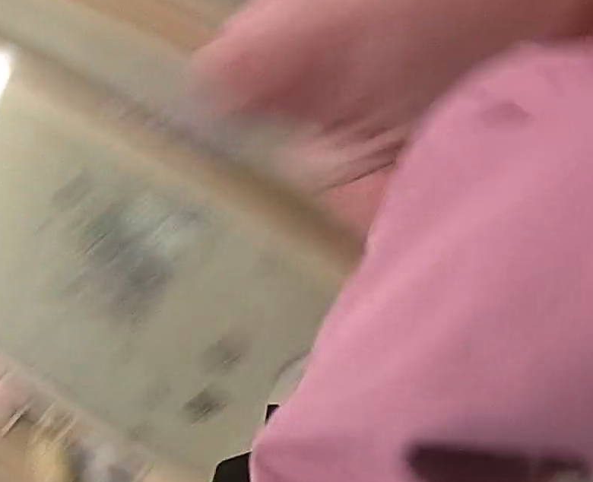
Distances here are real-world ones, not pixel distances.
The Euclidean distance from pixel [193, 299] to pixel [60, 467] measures 89.2 centimetres.
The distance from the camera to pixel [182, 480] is 121.7 centimetres.
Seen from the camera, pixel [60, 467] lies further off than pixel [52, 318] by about 19.6 centimetres.
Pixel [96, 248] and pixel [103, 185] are 15.5 centimetres apart.
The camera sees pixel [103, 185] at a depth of 101.9 centimetres.
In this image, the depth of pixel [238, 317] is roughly 106.4 centimetres.
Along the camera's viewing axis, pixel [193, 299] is 106.0 centimetres out.
